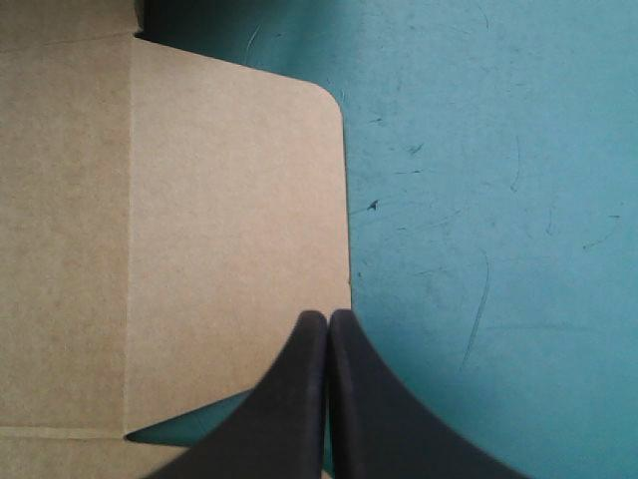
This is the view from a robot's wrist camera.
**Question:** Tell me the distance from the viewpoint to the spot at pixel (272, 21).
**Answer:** 251 millimeters

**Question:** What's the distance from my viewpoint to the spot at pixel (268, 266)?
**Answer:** 207 millimeters

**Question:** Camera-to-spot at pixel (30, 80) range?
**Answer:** 224 millimeters

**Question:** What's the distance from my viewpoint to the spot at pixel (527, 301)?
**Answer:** 210 millimeters

